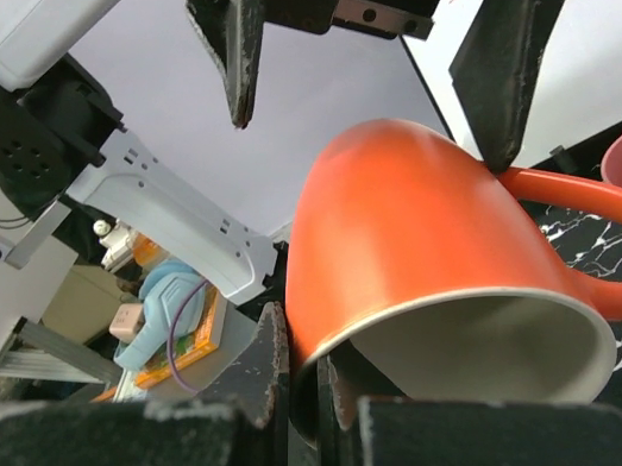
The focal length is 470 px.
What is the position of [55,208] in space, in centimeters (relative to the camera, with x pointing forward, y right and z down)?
(77.7, -42.8, -4.1)

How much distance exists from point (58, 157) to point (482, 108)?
30.5 centimetres

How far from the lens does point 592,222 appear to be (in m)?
0.436

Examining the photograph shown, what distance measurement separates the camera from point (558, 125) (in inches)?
18.84

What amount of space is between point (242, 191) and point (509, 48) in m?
0.672

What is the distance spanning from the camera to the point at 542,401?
0.131 meters

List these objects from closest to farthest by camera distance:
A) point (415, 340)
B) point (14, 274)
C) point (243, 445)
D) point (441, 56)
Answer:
point (243, 445), point (415, 340), point (441, 56), point (14, 274)

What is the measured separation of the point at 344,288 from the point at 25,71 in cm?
31.2

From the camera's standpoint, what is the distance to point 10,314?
6.846 ft

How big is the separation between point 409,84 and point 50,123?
19.18 inches

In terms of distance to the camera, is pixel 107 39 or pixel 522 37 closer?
pixel 522 37

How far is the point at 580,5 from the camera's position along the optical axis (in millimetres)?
479

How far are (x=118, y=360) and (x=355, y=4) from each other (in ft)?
2.374

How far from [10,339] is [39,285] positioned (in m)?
0.309

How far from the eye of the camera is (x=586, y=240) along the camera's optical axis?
1.406ft

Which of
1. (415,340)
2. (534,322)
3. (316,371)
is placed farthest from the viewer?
(415,340)

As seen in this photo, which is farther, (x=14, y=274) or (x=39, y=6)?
(x=14, y=274)

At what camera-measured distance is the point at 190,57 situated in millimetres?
666

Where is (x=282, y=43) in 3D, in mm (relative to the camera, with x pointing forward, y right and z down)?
(648, -39, -260)

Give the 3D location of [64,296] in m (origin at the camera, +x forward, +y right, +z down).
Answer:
(3.010, -1.609, 0.416)

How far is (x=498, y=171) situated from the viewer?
163 mm

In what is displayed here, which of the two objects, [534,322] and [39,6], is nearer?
[534,322]

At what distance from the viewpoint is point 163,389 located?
0.770 metres
